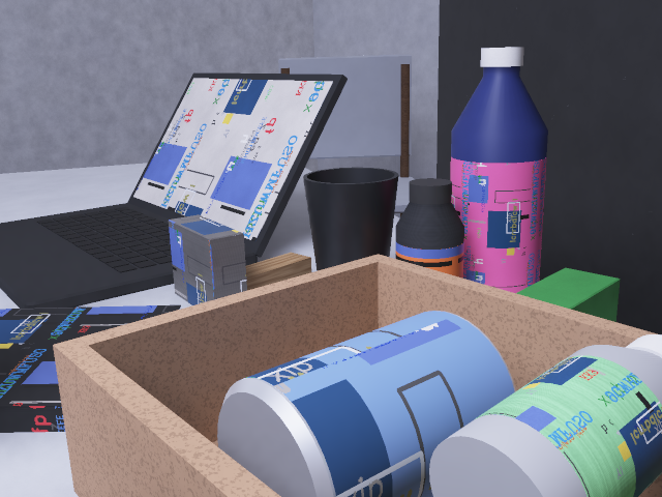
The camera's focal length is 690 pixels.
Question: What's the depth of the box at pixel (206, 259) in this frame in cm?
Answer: About 52.1 cm.

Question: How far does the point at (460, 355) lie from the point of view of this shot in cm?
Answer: About 28.7 cm.

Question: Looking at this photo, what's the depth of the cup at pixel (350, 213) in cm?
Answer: About 51.4 cm.

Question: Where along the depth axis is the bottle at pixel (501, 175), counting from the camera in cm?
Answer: About 49.5 cm.

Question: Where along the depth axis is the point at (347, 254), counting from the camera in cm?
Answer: About 52.7 cm.

